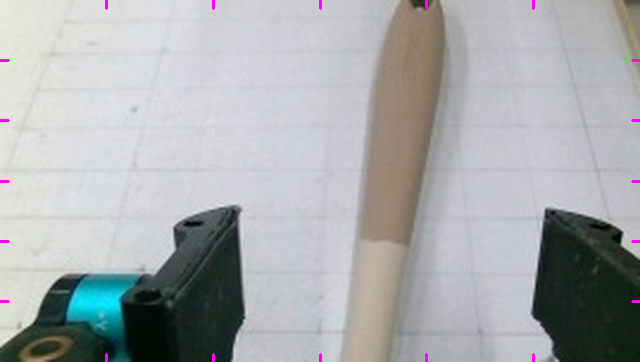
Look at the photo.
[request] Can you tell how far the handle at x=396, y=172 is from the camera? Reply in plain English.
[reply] That's 16.6 cm.
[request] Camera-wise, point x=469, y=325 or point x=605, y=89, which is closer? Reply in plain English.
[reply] Should be point x=469, y=325.
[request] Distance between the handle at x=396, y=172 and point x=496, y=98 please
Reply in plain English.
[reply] Roughly 6.1 cm.
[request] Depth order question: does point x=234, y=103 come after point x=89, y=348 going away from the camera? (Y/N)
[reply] Y
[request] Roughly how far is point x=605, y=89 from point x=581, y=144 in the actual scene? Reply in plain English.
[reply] 3.0 cm or so.
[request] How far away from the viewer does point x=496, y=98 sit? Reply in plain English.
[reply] 19.9 cm from the camera.
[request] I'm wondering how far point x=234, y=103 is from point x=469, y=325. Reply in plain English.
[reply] Best guess: 12.0 cm.
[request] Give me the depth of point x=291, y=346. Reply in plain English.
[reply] It's roughly 15.3 cm from the lens.
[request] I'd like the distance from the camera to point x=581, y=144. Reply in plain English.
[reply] Close to 18.5 cm.
